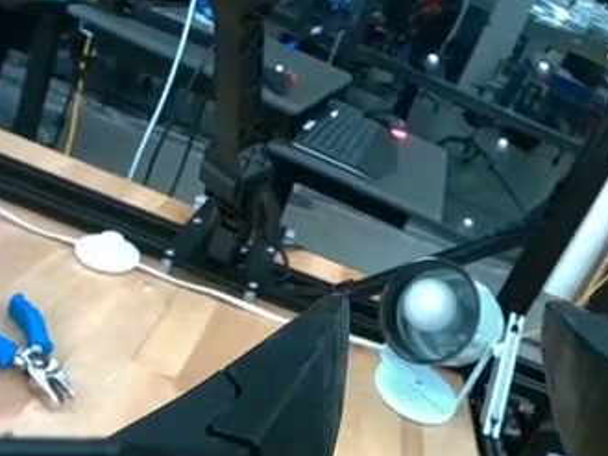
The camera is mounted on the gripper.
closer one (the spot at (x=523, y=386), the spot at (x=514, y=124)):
the spot at (x=523, y=386)
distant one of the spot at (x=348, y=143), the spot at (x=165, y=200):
the spot at (x=348, y=143)
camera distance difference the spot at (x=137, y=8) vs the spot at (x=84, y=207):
0.45 m
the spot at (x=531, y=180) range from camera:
3.61 m
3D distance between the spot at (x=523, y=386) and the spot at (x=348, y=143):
0.67 m
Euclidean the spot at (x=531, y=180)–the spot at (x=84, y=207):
3.30 m
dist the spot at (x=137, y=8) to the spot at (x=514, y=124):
2.79 m
